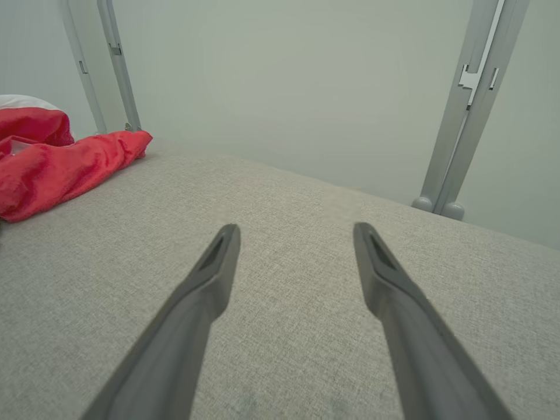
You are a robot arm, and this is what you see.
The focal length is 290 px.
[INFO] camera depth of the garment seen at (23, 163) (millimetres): 298
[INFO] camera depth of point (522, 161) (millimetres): 477
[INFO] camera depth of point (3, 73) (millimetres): 691
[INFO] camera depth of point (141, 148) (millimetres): 425
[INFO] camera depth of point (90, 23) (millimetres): 812
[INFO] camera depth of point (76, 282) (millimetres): 226
